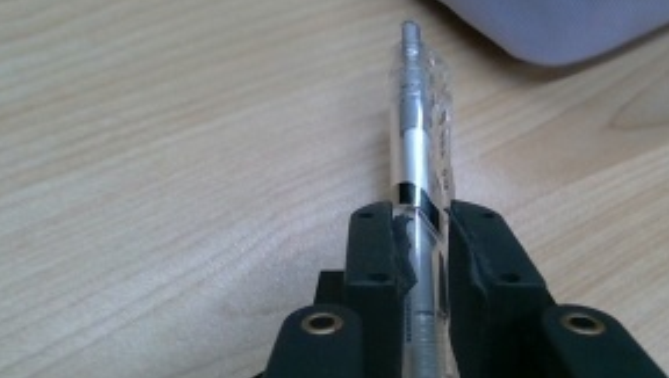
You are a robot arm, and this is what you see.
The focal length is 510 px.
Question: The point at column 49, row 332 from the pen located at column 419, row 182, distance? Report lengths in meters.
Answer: Just about 0.089 metres.

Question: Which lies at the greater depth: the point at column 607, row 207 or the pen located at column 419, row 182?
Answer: My answer is the point at column 607, row 207.

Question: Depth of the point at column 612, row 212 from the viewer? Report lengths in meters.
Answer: I'd say 0.138 metres.

